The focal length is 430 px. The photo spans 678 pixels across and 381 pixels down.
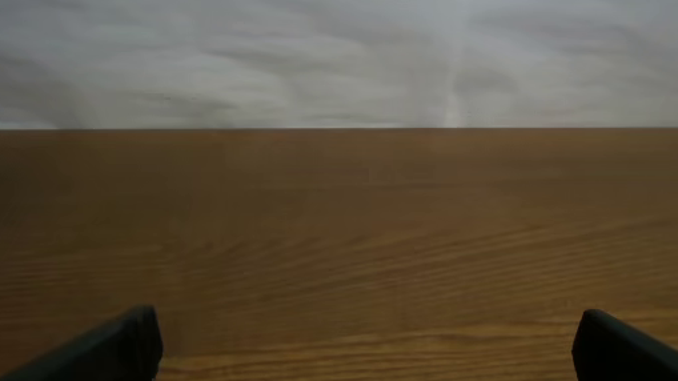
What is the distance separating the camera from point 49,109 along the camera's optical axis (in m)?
0.593

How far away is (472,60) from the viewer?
62.5 centimetres

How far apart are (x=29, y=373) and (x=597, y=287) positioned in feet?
1.356

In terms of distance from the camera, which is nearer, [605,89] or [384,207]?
[384,207]

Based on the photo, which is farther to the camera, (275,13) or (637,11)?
(637,11)

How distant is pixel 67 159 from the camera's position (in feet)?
1.753

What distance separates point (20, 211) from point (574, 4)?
731 mm

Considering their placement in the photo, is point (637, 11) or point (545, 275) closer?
point (545, 275)

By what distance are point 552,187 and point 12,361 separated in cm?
54.3

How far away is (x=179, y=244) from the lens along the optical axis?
402 mm

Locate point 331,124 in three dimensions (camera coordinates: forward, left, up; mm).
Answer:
(655, 11, 100)

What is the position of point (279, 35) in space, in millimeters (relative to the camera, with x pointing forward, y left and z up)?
(578, 80, 209)

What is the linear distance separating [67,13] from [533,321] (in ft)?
2.015

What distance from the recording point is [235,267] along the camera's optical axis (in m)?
0.379

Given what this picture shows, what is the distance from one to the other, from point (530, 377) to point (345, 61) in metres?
0.459

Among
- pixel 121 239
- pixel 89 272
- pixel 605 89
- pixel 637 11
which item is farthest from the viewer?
pixel 605 89

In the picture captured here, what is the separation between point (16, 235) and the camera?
405 millimetres

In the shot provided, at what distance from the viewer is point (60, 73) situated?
1.874ft

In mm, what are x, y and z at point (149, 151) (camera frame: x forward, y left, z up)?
(562, 241, 51)

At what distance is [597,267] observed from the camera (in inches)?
15.56

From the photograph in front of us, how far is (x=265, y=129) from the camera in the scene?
0.640 metres

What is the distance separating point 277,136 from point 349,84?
5.07 inches

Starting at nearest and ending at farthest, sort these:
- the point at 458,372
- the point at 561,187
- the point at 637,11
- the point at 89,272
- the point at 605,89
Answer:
the point at 458,372
the point at 89,272
the point at 561,187
the point at 637,11
the point at 605,89
